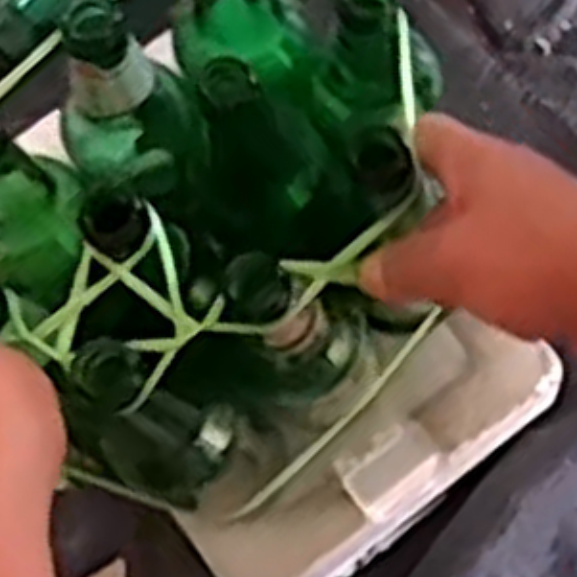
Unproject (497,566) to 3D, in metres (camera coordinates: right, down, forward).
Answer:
(0.128, 0.169, 0.844)

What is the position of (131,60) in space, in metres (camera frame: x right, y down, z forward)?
(-0.069, -0.100, 0.610)

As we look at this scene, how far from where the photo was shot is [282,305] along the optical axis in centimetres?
56.2

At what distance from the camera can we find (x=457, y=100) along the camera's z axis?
0.93 metres

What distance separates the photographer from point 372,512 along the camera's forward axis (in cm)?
77.4

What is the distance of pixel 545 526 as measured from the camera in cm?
85.0

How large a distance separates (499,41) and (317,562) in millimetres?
411

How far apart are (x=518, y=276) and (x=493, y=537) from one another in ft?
1.26

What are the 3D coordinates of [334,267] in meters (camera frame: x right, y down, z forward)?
(0.019, -0.009, 0.569)

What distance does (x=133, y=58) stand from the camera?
0.61m

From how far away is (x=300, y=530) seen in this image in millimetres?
773

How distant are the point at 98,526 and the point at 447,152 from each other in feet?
1.51

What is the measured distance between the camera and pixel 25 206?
656mm

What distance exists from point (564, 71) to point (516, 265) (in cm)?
51.3

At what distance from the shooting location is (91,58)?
0.59 metres

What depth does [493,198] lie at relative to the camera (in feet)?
1.64
